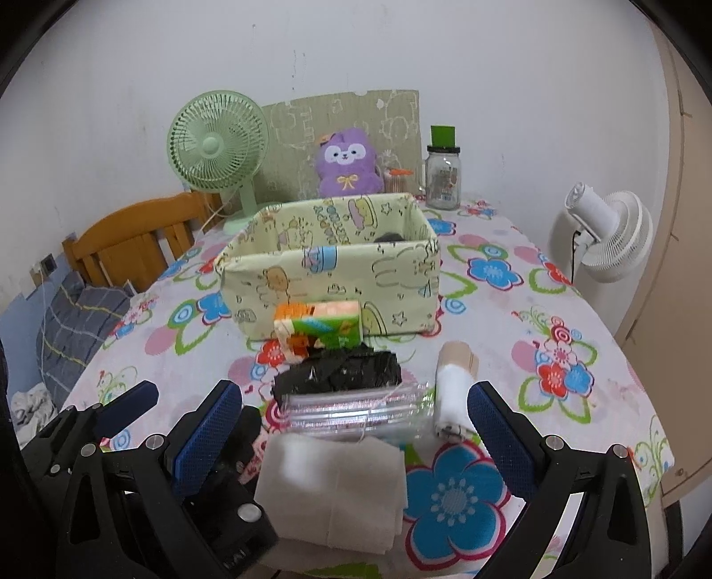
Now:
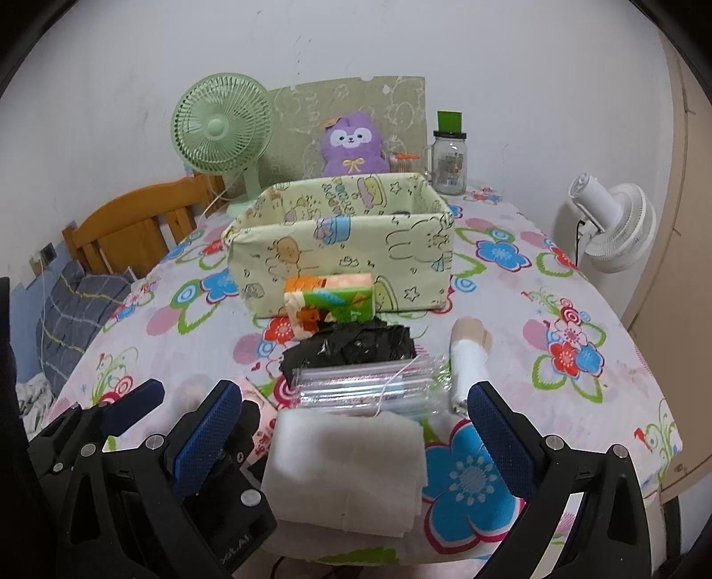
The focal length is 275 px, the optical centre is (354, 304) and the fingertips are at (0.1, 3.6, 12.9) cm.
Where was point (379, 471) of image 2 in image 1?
[361, 494]
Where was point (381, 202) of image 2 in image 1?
[372, 223]
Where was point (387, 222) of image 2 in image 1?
[373, 251]
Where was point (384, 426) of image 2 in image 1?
[367, 451]
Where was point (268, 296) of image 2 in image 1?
[260, 322]
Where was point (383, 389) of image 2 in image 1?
[367, 415]
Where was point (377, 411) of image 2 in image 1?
[361, 437]
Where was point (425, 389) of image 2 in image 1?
[408, 416]
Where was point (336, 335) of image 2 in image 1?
[323, 363]
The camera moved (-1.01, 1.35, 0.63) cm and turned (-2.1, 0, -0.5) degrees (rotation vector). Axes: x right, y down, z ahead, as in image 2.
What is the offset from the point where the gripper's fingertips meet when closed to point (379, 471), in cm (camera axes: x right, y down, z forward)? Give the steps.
In image 1: (361, 494)
Lens distortion: too large to triangulate
Depth ~ 12.3 cm
Right of the camera ~ 1.3 cm
Down from the camera ~ 8.6 cm
From the fingertips = (right, down, depth) - fingertips = (1.3, 8.6, 12.3) - (0.1, 3.6, 12.9) = (1.2, 5.0, -0.6) cm
Between the fingers? no
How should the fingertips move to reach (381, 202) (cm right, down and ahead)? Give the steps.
In image 1: (372, 223)
Lens distortion: too large to triangulate
Depth ~ 32.8 cm
Right of the camera ~ 3.5 cm
Down from the camera ~ -12.9 cm
From the fingertips = (right, down, depth) - fingertips = (3.5, -12.9, 32.8) - (0.1, 3.6, 12.9) = (3.4, -16.5, 19.9) cm
Between the fingers? no
